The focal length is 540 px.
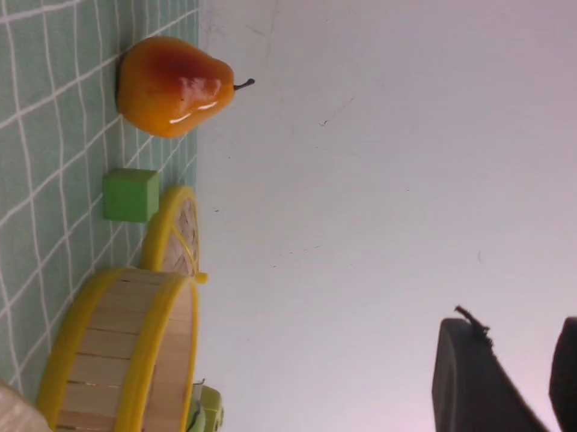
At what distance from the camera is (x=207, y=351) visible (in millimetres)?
924

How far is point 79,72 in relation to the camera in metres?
0.369

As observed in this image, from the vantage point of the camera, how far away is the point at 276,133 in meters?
0.768

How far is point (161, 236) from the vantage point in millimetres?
577

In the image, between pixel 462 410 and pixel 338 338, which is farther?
pixel 338 338

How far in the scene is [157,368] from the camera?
1.823 feet

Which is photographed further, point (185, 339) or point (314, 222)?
point (314, 222)

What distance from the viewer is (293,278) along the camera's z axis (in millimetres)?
859

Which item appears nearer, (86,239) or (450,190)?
(86,239)

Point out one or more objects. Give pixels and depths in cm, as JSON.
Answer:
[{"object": "steamer", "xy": [116, 353], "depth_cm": 38.7}]

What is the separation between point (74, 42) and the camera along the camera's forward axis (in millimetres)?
359

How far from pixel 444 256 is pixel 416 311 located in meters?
0.104

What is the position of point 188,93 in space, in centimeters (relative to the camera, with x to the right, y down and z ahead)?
(-7.8, -9.7, 43.1)

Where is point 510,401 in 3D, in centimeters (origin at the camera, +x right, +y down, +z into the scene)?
(3.5, 2.9, 8.4)

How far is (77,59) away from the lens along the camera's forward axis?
0.365 metres

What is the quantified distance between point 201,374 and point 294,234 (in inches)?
12.34

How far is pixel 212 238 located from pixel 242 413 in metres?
0.339

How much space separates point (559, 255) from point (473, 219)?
14.3 cm
